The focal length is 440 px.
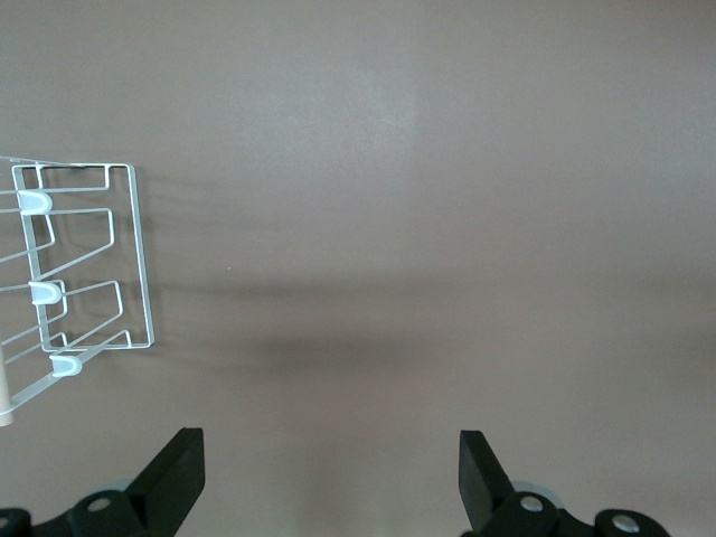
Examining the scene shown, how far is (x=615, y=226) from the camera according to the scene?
1.777 ft

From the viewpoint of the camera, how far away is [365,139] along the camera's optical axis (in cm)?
50.3

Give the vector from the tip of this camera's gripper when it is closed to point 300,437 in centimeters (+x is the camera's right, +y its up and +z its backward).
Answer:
(-7.2, -16.0, -42.0)

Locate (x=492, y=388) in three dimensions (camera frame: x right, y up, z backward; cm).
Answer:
(17.7, -15.6, -58.3)

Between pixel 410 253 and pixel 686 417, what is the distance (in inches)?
18.41

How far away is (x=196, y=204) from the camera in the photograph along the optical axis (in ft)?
1.673

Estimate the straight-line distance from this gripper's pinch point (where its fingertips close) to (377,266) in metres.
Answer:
0.381

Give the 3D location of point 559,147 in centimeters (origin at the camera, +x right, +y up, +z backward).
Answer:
(23.8, 15.1, -51.7)

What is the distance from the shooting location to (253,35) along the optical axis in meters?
0.474

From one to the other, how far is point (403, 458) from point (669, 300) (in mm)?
414

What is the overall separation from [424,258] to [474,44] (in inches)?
9.92

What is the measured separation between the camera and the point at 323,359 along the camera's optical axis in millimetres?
561

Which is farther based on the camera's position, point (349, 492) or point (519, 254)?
point (349, 492)

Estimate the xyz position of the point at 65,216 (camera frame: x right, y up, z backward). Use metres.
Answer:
(-0.349, 0.067, -0.506)

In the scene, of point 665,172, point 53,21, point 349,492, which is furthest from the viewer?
point 349,492

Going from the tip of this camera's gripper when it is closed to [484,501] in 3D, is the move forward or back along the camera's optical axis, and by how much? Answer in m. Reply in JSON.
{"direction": "back", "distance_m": 0.046}

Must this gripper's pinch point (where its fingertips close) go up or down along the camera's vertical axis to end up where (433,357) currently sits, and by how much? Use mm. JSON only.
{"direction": "down", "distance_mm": 48}

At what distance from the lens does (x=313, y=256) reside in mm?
531

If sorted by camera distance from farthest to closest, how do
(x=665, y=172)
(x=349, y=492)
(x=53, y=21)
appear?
(x=349, y=492) > (x=665, y=172) > (x=53, y=21)

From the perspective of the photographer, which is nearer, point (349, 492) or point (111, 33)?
point (111, 33)

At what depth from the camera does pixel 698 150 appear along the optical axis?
0.526 metres

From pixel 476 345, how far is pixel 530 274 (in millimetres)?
114

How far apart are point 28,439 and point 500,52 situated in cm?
76.3

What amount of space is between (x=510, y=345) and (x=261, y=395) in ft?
1.097

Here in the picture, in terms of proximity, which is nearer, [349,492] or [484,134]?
[484,134]

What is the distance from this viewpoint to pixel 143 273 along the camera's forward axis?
20.60 inches

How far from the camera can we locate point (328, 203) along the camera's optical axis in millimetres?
517
